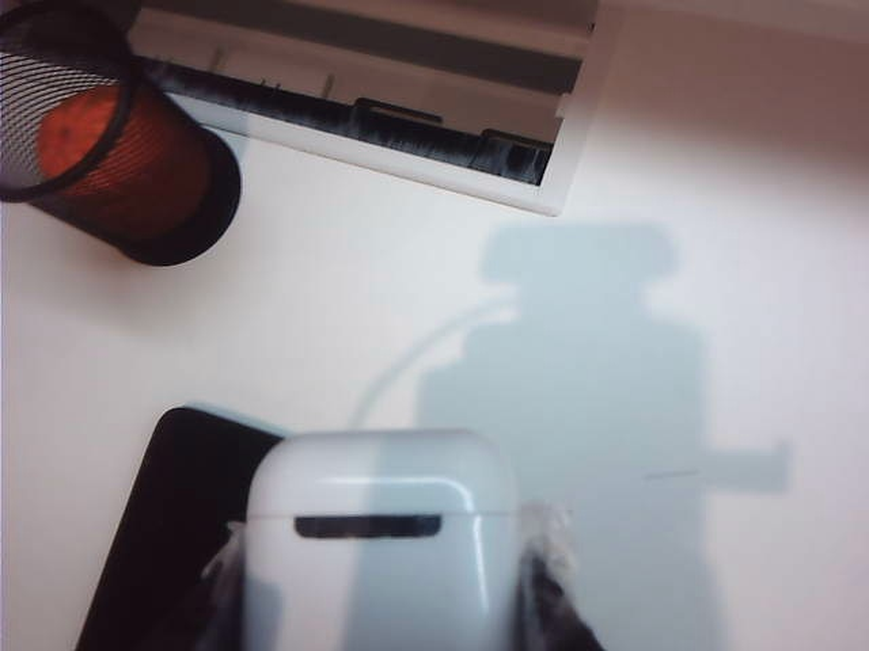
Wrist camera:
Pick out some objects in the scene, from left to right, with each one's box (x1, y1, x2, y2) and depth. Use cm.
1. black mesh pen holder: [0, 0, 240, 266]; 26.9 cm
2. orange ball: [37, 84, 209, 241]; 28.1 cm
3. black smartphone: [76, 407, 281, 651]; 29.8 cm

